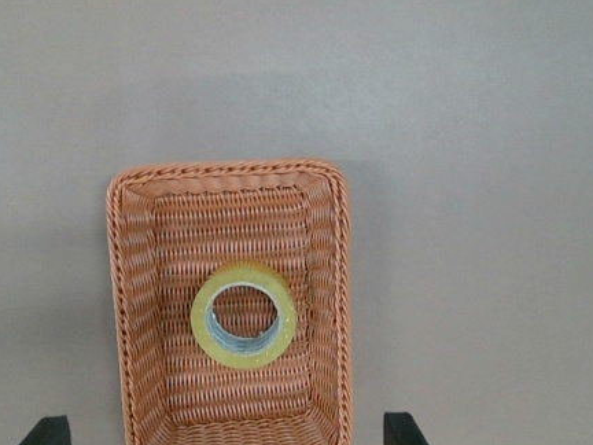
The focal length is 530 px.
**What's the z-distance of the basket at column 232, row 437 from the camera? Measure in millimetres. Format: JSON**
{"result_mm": 604}

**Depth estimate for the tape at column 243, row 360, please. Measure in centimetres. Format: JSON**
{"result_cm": 56.4}

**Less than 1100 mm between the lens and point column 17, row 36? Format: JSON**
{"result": true}

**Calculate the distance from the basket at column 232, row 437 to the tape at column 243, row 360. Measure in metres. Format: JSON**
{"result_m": 0.109}

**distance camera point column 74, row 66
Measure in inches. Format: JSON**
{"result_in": 22.0}

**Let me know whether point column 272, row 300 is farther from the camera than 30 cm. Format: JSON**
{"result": true}

